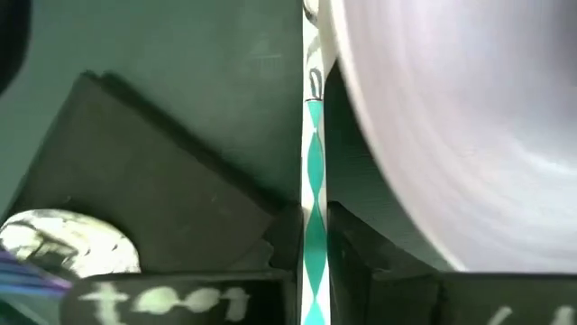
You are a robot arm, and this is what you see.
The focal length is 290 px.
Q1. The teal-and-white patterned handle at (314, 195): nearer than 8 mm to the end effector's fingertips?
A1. No

